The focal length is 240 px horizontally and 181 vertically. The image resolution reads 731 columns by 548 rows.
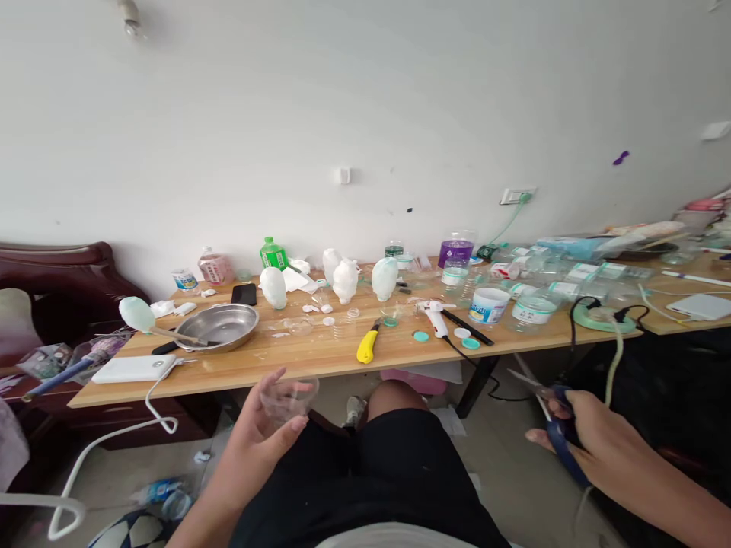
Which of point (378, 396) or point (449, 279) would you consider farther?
point (449, 279)

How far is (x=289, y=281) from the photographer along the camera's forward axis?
789 mm

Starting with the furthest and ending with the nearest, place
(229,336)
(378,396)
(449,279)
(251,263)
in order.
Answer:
1. (251,263)
2. (449,279)
3. (378,396)
4. (229,336)

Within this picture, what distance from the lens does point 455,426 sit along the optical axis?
1042mm

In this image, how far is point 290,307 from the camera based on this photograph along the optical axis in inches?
27.30

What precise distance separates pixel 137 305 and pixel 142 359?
6.87 inches

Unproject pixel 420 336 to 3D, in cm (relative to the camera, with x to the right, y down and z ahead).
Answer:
(11.8, 19.1, 59.0)

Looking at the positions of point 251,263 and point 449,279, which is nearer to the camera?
point 449,279

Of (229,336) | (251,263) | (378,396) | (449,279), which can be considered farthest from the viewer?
(251,263)

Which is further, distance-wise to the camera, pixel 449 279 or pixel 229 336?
pixel 449 279

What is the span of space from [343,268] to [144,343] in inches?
23.09

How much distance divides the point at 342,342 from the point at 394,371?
1.842ft

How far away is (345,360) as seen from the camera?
0.50 meters

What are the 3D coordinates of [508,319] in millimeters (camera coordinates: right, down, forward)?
(327, 145, 657)

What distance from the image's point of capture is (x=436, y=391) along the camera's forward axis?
42.35 inches

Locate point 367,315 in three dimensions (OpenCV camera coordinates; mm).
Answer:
(-1, 147, 663)

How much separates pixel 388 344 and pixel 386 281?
0.21 m

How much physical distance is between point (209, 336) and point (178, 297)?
0.30 m

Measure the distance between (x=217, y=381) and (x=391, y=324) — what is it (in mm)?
420

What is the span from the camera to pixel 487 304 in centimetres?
58.1

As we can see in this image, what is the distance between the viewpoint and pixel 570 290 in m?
0.72

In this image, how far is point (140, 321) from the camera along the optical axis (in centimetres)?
50.6

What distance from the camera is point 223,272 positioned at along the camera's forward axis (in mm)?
782
